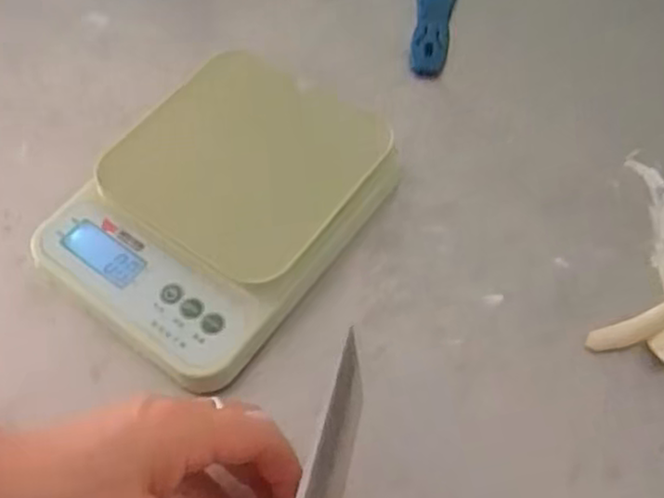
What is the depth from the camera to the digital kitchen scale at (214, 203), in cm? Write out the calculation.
Edges: (321, 90), (117, 333)
Physical size parallel to the image plane ≈ 19.3 cm
Size in the image = √((321 - 117)² + (333 - 90)²) = 317 px
Focal length ≈ 720 px
Depth = focal length × physical size / size in the image = 720 × 19.3 / 317 = 43.8 cm
